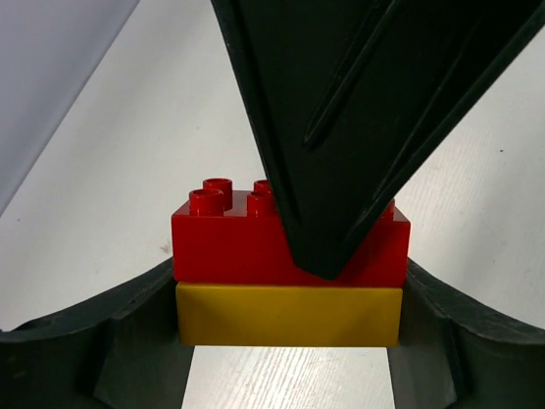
Q1. What size is the lego at [218, 315] along its longest edge?
Options: 0.065 m | 0.030 m
A1. 0.065 m

